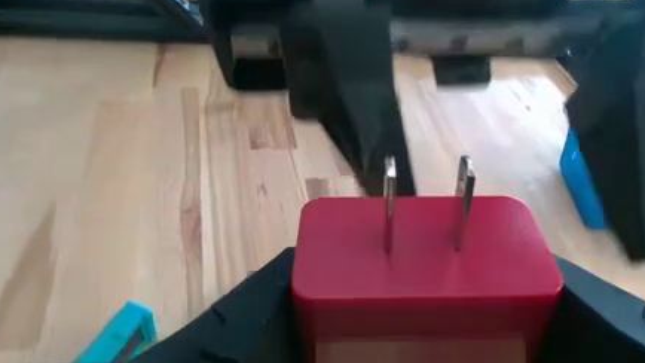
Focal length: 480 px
(1) Please determine whether pixel (534, 69) is closer to the camera than pixel (229, 200).
A: No B: Yes
Solution: A
(2) Please determine whether pixel (24, 207) is closer to the camera than pixel (428, 211).
A: No B: Yes
Solution: A
(3) Please determine whether pixel (180, 158) is closer to the camera than pixel (349, 34).
A: Yes B: No
Solution: B
(4) From the camera, how far is pixel (604, 122)?
A: 15.0 cm B: 3.4 cm C: 1.6 cm D: 7.2 cm
Solution: A
(5) Determine the distance from pixel (428, 211) to pixel (604, 122).
A: 9.6 cm B: 5.6 cm C: 3.3 cm
Solution: A
